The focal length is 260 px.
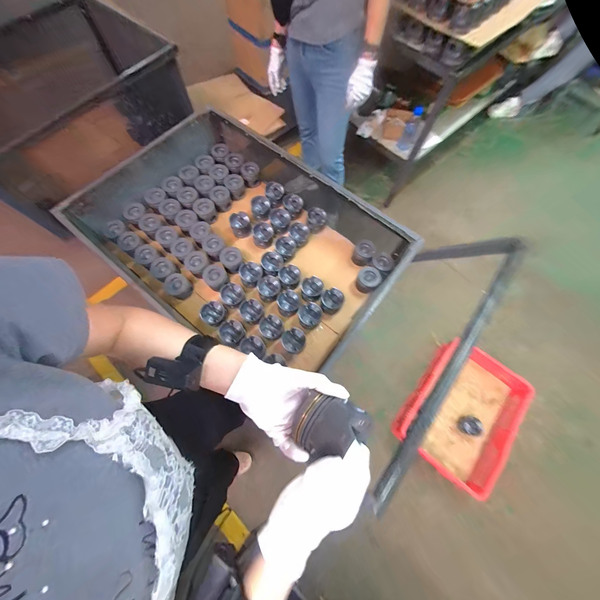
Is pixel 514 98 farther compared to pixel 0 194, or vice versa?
pixel 514 98

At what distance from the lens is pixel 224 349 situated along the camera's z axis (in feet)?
1.204

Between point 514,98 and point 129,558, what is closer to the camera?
point 129,558

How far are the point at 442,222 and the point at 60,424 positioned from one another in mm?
2053

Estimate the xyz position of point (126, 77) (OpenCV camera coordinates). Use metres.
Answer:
(-0.805, -1.032, 1.186)

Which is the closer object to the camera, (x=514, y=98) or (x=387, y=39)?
(x=387, y=39)

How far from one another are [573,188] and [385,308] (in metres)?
1.983

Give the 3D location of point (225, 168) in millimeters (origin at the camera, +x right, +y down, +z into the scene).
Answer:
(-346, -614, 1194)

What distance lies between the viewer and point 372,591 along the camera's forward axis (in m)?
1.155

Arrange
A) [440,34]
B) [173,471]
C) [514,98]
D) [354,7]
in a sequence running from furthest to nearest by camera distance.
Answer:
[514,98] > [440,34] > [354,7] > [173,471]

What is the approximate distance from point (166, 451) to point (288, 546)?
17.9 centimetres

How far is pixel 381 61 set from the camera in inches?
50.06

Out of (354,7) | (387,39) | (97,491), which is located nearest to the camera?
(97,491)

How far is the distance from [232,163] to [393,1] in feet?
3.046

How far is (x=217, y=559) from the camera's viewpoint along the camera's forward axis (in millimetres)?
288

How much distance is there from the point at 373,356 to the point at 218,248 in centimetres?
83.1

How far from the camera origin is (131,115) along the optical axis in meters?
1.578

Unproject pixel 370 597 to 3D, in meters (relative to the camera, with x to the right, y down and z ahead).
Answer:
(0.312, 1.316, 1.130)

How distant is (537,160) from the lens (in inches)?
74.50

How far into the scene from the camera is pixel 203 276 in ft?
3.245

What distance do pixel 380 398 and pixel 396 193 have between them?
4.702ft

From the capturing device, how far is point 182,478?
1.059 ft

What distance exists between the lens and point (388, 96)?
1344 mm
